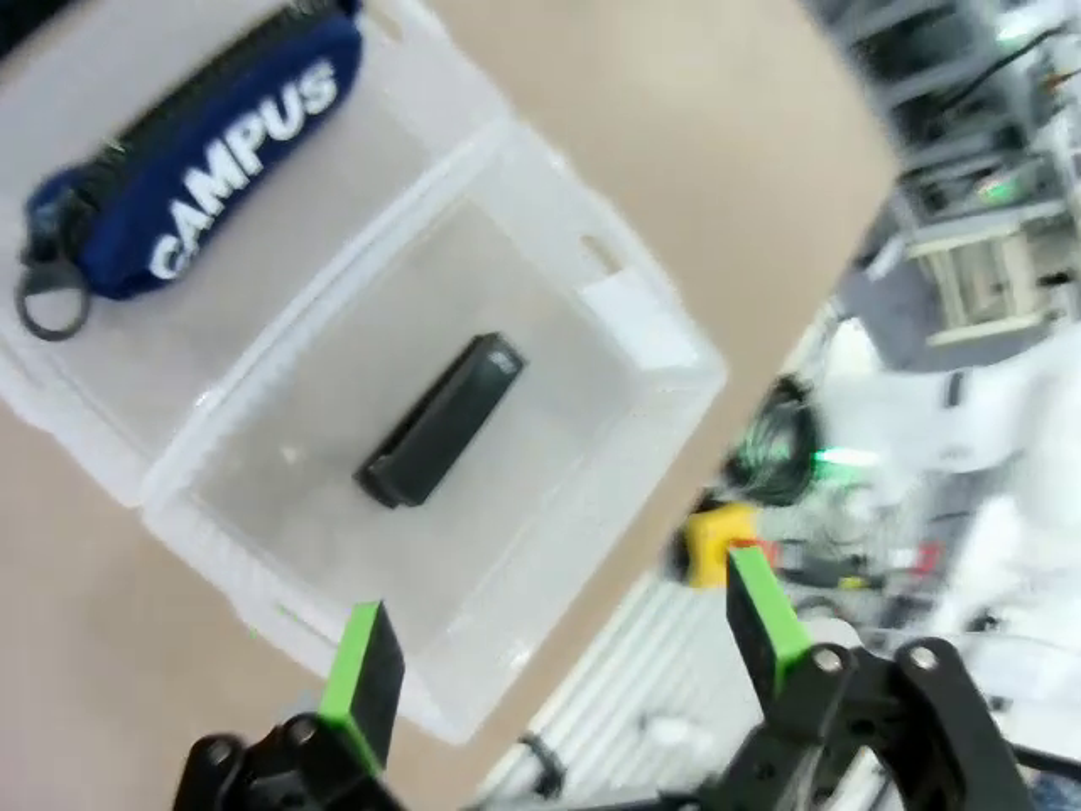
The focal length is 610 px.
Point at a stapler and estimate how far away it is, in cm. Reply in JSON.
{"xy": [441, 424], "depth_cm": 36.3}
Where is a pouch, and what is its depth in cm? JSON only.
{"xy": [195, 161], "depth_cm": 25.4}
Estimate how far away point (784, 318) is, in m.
0.501
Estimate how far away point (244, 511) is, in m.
0.333
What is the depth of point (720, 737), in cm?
62.9
